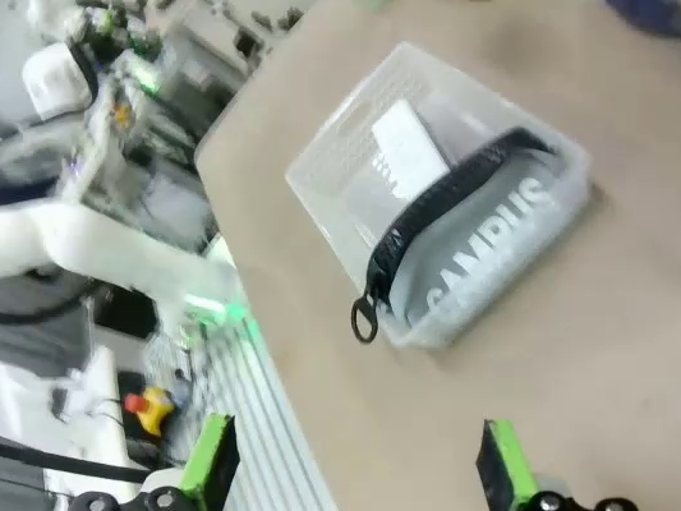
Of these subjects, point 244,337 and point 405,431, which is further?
point 244,337

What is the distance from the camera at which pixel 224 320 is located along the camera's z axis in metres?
0.88

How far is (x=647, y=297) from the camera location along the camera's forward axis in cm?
30.4

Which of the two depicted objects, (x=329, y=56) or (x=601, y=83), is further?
(x=329, y=56)

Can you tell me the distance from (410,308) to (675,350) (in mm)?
216

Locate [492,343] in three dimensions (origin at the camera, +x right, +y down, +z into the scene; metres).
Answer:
(0.133, 0.075, 0.381)

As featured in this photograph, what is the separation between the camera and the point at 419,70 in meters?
0.51

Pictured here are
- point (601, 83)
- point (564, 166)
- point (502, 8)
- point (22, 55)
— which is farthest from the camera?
point (22, 55)

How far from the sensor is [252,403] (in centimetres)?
77.7

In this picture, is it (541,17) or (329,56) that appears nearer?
(541,17)

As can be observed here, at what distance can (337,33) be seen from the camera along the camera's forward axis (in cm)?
75.6

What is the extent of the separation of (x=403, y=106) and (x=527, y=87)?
0.457 ft

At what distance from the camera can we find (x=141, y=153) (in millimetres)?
2010

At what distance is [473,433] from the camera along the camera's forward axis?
14.14 inches

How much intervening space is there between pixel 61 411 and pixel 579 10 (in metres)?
1.35

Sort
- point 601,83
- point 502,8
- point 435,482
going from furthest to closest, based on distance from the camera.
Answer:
point 502,8
point 601,83
point 435,482

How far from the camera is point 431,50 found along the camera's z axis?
0.58 m

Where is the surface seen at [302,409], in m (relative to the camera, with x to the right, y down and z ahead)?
(-0.043, 0.173, 0.497)

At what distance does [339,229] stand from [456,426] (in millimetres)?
245

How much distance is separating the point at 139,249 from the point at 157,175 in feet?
4.88

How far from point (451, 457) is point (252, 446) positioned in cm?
47.2

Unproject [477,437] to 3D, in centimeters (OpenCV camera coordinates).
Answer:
(11.6, 15.1, 35.5)

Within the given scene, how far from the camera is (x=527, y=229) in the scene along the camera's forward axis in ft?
1.16
